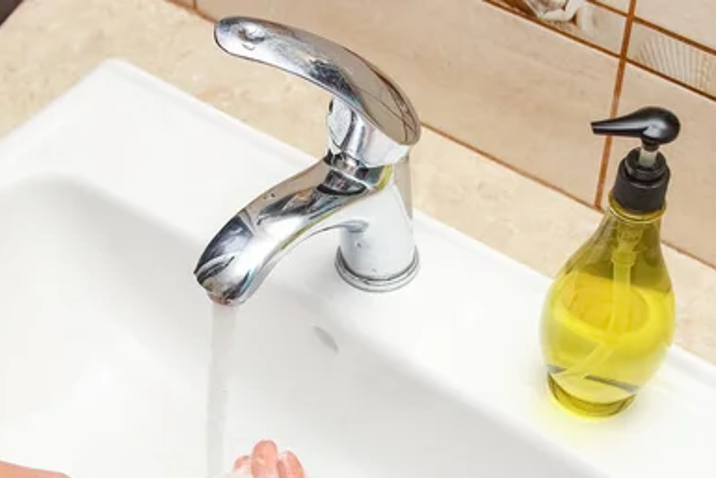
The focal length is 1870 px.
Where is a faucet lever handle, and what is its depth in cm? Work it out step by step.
Position in the image: (324, 71)
Opposite edges: (222, 19), (419, 123)
Apparent span = sqrt((419 - 222)**2 + (123 - 19)**2) = 223 px
Physical span ~ 11.6 cm
Depth = focal length * physical span / apparent span = 1870 * 11.6 / 223 = 97.3 cm
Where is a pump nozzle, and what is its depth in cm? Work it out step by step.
Position in the image: (644, 159)
Opposite edges: (640, 211), (646, 106)
Apparent span = sqrt((646 - 640)**2 + (211 - 106)**2) = 105 px
Physical span ~ 5.2 cm
Depth = focal length * physical span / apparent span = 1870 * 5.2 / 105 = 92.6 cm
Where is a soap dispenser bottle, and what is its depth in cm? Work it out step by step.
Position in the image: (616, 283)
Opposite edges: (586, 413), (653, 108)
Apparent span = sqrt((653 - 586)**2 + (413 - 108)**2) = 312 px
Physical span ~ 16.7 cm
Depth = focal length * physical span / apparent span = 1870 * 16.7 / 312 = 100.1 cm
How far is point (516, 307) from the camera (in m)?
1.102
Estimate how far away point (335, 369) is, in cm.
112.6
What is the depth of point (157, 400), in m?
1.186
